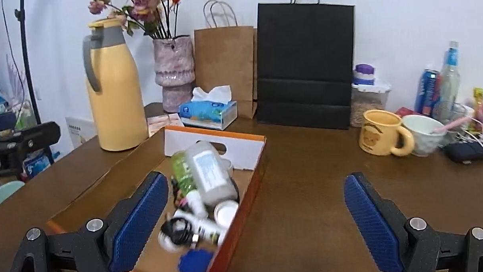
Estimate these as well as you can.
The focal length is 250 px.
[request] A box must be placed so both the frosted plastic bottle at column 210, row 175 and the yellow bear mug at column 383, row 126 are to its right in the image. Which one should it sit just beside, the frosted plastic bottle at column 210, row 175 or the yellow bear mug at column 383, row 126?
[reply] The frosted plastic bottle.
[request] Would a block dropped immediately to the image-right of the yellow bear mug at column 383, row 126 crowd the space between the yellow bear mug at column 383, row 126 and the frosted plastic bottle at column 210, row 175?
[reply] No.
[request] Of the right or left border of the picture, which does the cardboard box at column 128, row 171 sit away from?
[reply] Right.
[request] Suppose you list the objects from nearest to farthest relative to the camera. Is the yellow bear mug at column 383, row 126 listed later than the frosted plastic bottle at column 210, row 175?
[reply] Yes.
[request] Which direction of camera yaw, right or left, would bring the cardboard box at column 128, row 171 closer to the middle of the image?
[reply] Left.
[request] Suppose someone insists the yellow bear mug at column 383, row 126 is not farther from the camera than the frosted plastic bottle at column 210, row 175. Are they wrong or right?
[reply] Wrong.
